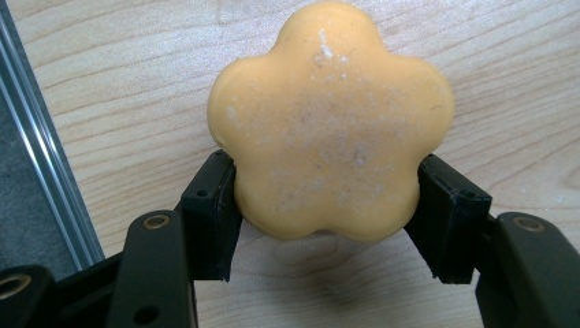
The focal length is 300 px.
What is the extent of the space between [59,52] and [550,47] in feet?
0.547

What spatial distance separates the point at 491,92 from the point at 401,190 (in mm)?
53

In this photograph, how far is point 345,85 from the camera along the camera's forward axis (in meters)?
0.070

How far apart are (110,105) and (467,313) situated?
0.155 m

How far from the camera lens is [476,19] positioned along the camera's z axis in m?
0.095

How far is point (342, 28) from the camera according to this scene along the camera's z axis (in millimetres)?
70

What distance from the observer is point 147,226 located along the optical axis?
0.222ft

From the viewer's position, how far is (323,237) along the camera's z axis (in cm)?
11.1

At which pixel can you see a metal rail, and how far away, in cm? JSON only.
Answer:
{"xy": [41, 149], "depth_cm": 78.9}

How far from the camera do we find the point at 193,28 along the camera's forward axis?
0.331 feet

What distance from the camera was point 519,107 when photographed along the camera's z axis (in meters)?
0.099

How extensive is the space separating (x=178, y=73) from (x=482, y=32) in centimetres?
10.2

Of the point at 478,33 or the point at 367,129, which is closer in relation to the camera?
the point at 367,129

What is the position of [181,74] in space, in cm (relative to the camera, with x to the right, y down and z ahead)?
(-3.8, -3.2, 10.4)

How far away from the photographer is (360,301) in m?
0.115

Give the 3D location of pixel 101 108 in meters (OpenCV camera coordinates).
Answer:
(-0.069, -0.020, 0.108)

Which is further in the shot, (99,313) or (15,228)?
(15,228)

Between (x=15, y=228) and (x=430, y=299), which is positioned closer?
(x=430, y=299)

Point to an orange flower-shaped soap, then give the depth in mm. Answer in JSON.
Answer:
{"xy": [331, 123], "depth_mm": 72}
